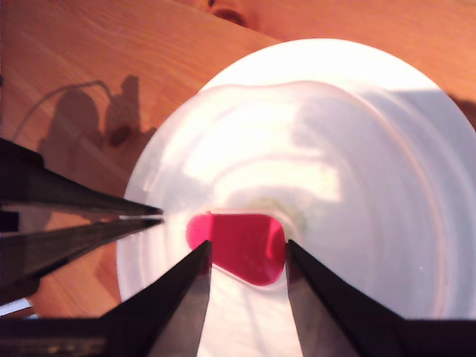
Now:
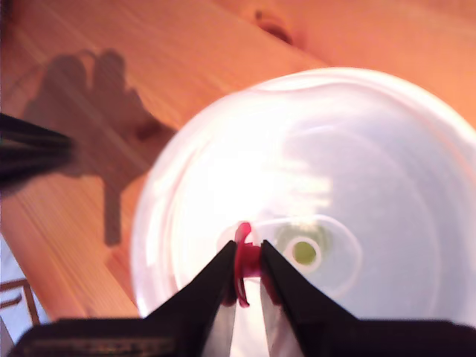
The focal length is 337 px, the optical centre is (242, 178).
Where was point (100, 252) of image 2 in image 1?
[89, 264]
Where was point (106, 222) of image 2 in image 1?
hidden
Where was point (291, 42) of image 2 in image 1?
[245, 24]
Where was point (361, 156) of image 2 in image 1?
[323, 130]
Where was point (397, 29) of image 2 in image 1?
out of view
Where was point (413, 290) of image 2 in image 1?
[392, 265]
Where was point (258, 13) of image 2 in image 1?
[211, 1]
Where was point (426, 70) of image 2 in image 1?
[381, 29]
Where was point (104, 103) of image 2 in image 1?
[78, 114]
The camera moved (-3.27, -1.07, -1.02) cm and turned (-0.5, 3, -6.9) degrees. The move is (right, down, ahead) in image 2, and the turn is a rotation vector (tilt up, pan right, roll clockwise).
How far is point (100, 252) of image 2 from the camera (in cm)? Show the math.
Match in image 1: (89, 264)
Lens distortion: small
Corrected for the turn = (89, 264) rotated by (0.5, -3, 6.9) degrees = (58, 243)
Parallax in x = 58 - 100 = -42 px
Pixels from centre = 58 - 242 = -184 px
Depth = (focal length * move right - pixels from centre * move ahead) / parallax = (337 * (-3.27) - (-184) * (-1.02)) / (-42) = (-1101.99 - 187.68) / (-42) = -1289.67 / (-42) = 30.7 cm
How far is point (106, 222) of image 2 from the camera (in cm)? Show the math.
Match in image 1: hidden, so can't triangulate
Depth by eye ≈ 30.9 cm
